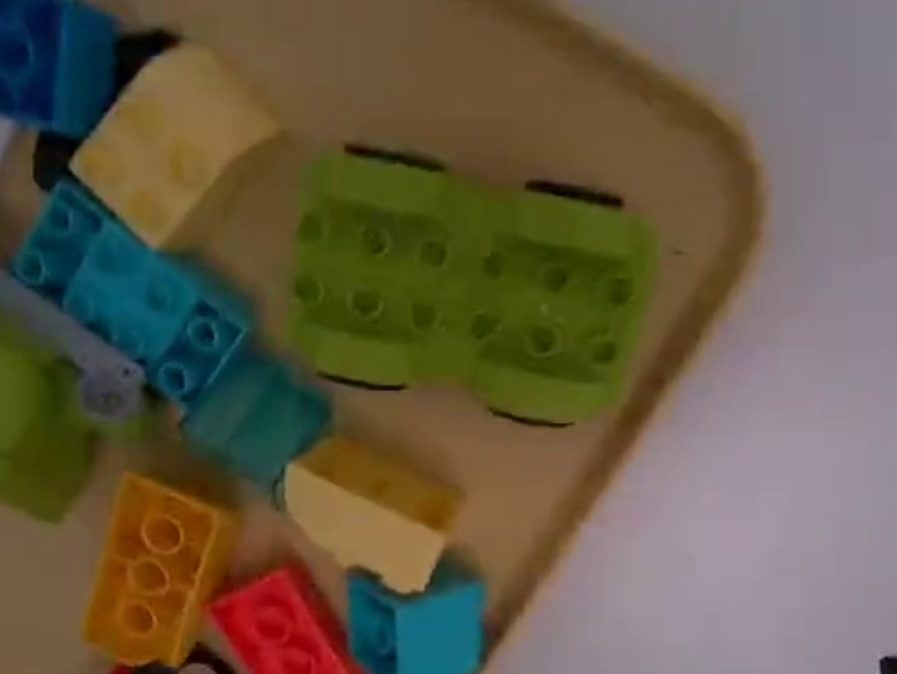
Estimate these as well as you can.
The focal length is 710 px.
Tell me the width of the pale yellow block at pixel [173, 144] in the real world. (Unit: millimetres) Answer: 32
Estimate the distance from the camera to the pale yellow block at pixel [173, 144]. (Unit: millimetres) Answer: 183
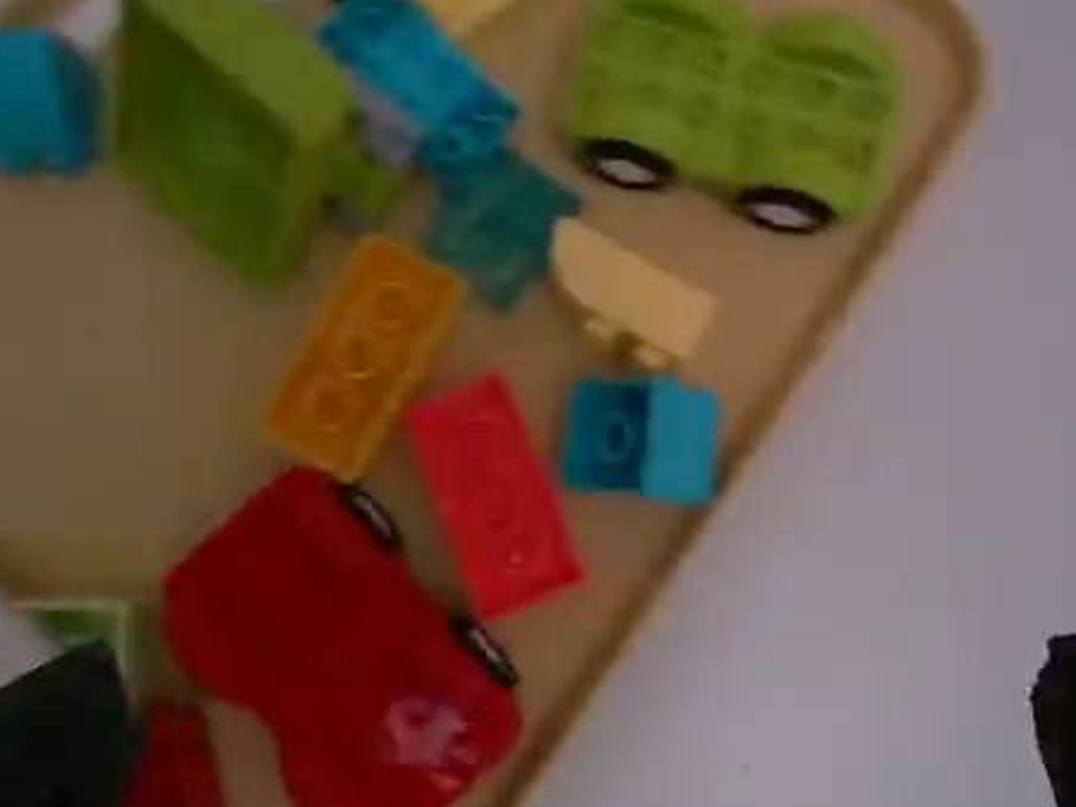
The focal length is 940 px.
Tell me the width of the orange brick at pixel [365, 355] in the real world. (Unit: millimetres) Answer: 34
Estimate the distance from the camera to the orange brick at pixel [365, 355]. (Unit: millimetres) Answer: 261
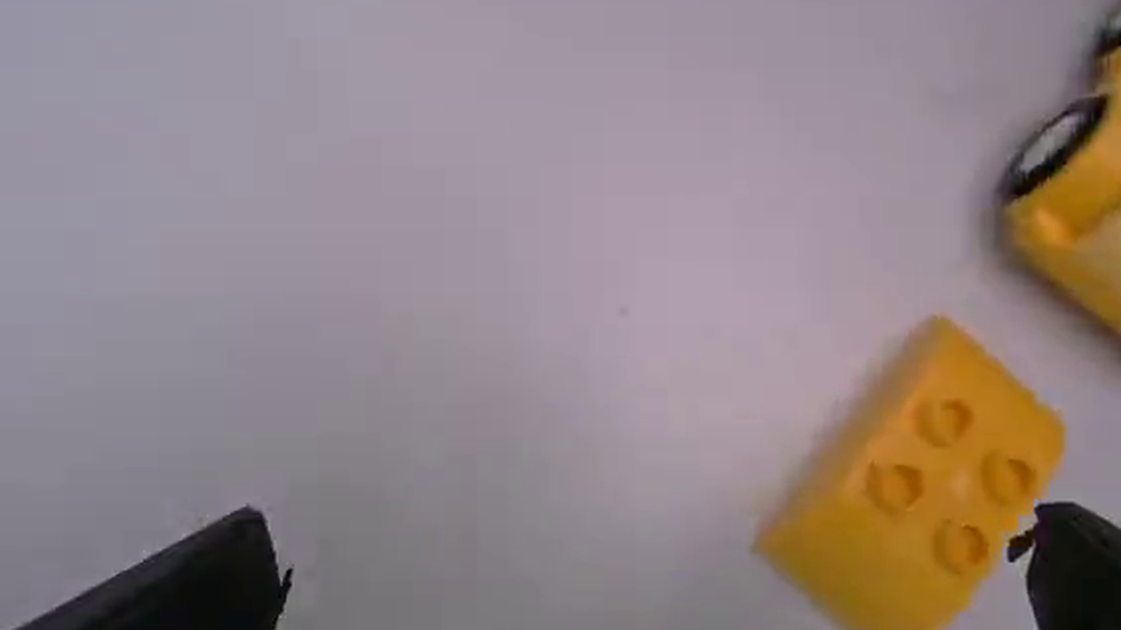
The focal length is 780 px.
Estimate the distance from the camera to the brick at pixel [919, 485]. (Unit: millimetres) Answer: 144
